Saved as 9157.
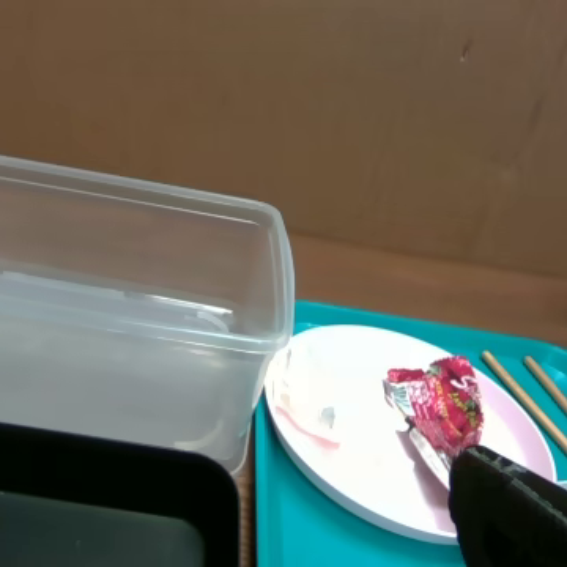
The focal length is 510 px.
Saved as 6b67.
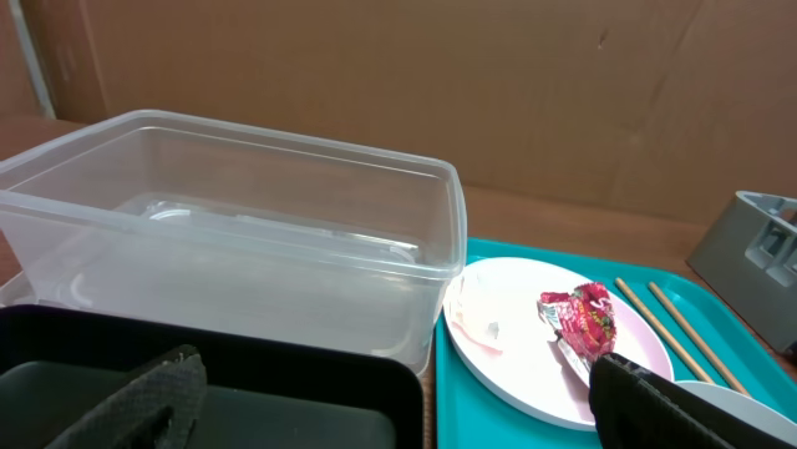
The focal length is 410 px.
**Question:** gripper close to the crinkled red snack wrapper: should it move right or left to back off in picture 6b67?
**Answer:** left

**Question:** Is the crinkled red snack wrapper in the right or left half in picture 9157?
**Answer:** right

